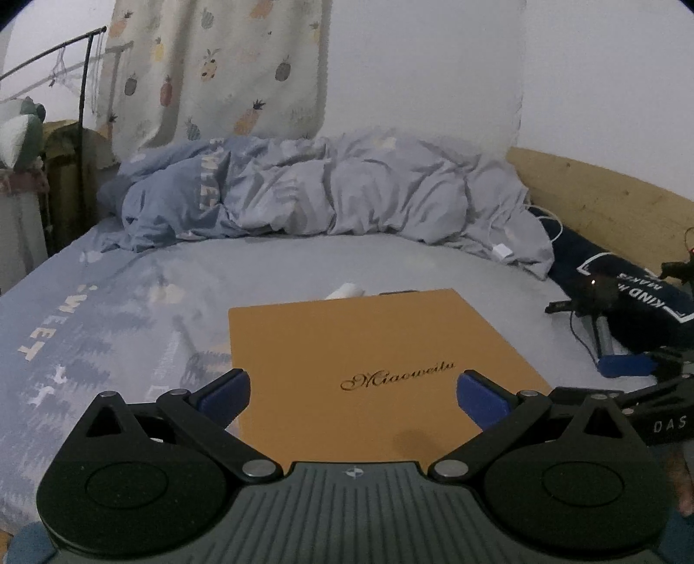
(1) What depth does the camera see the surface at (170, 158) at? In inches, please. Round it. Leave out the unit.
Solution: 41
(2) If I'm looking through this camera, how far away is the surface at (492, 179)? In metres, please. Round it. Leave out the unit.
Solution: 1.17
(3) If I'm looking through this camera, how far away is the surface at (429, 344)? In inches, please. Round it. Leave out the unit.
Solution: 13
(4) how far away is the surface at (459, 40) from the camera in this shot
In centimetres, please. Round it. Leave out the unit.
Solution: 118
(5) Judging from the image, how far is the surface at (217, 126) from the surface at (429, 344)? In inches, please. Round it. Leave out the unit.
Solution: 55
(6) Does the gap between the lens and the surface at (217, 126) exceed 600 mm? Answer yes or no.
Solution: Yes.
